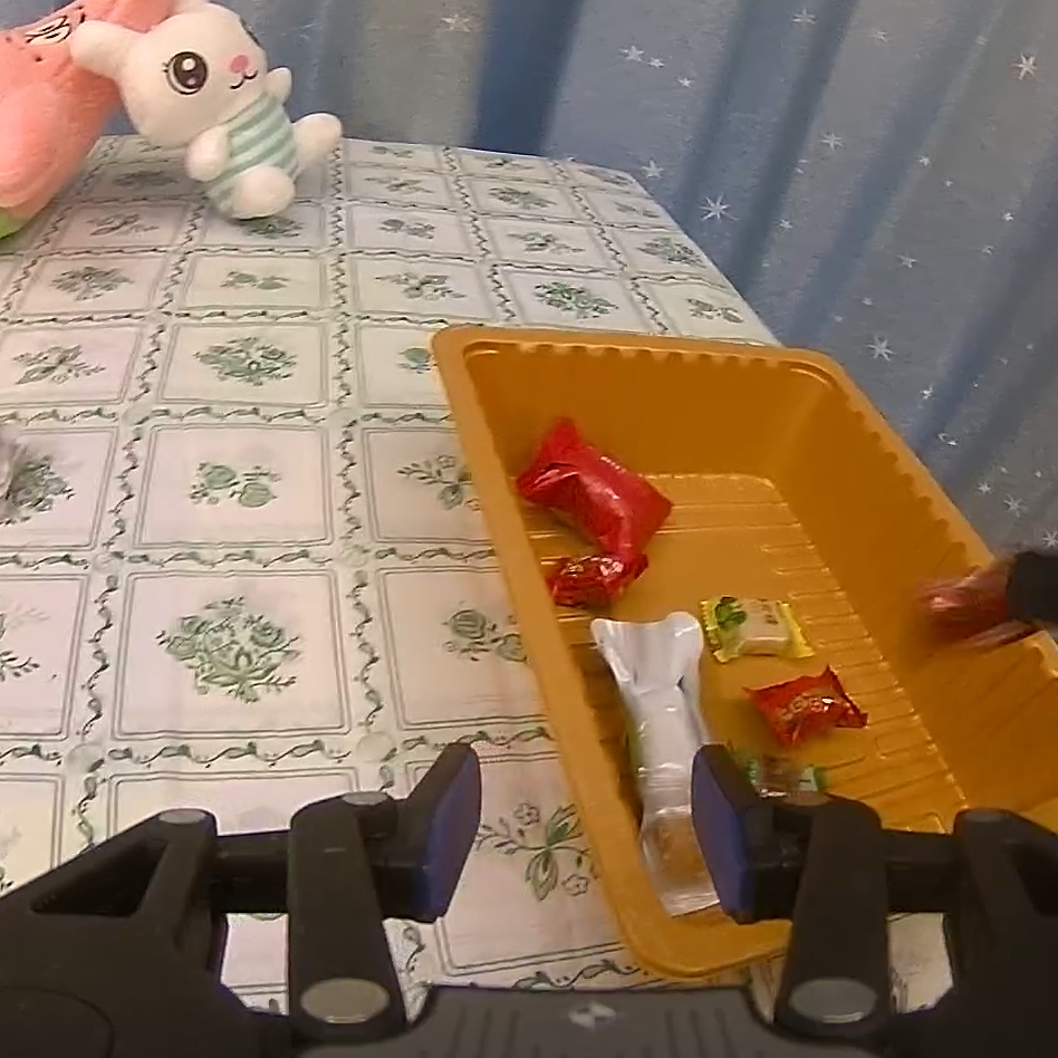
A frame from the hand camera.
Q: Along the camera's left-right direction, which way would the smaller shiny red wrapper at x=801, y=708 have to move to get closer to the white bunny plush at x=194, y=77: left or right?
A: left
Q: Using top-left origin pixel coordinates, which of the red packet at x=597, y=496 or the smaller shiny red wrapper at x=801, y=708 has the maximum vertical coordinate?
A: the smaller shiny red wrapper
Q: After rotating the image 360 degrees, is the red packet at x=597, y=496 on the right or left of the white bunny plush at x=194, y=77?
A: right
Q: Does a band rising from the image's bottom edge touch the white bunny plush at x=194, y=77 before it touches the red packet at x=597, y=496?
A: no
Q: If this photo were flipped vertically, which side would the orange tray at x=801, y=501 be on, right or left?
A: right
